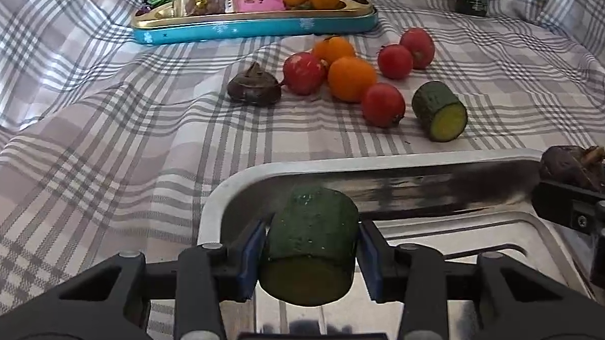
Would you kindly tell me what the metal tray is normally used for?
Holding or carrying items
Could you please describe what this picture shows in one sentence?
A black gripper holds a dark green piece of vegetable over a metal tray, with small red and orange produce and another green piece lying on a plaid cloth behind it.
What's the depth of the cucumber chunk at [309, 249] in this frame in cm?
11.9 cm
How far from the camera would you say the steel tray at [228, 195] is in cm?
21.0 cm
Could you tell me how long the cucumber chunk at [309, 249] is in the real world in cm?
4.6 cm
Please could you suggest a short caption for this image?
Gripper holding a green vegetable chunk
